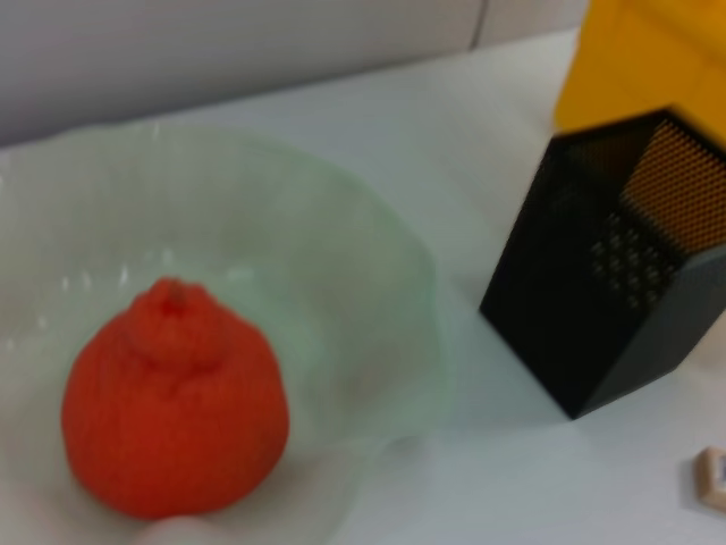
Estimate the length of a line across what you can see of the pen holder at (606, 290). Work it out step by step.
Physical size ≈ 13.4 cm
Edge pixels: (560, 405), (682, 119)
Apparent size = √((682 - 560)² + (405 - 119)²) = 311 px
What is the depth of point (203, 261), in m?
0.34
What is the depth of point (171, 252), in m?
0.34
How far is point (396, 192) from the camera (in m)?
0.40
